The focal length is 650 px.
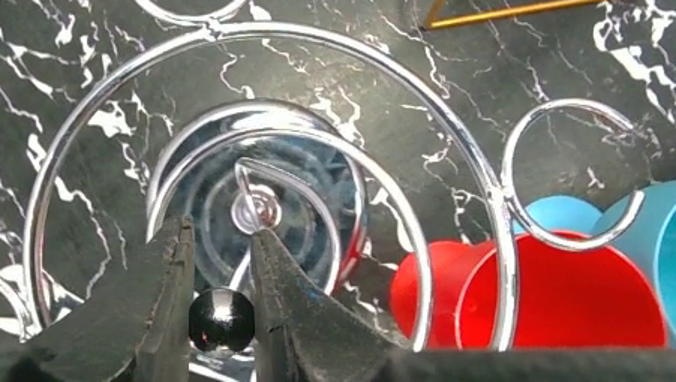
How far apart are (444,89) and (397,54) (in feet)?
0.127

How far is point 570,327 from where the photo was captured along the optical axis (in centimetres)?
32.4

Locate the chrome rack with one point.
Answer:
[282, 29]

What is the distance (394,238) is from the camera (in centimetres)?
44.2

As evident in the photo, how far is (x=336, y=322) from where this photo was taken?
9.1 cm

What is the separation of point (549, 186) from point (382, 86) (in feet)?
0.421

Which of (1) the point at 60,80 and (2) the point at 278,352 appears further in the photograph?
(1) the point at 60,80

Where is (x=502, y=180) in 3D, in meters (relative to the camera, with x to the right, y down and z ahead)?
(0.106, -0.007, 0.452)

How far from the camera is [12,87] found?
1.355 ft

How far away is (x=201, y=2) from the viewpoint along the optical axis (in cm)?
43.3

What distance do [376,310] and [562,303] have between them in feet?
0.461

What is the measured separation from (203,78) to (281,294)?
352 mm

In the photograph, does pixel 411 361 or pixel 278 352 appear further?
pixel 278 352

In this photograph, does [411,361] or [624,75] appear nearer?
[411,361]

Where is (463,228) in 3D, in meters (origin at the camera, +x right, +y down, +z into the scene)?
(0.080, 0.024, 0.449)

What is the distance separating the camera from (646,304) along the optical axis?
0.290 m

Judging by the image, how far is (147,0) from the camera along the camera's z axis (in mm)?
428

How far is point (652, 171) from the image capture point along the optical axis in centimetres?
46.7
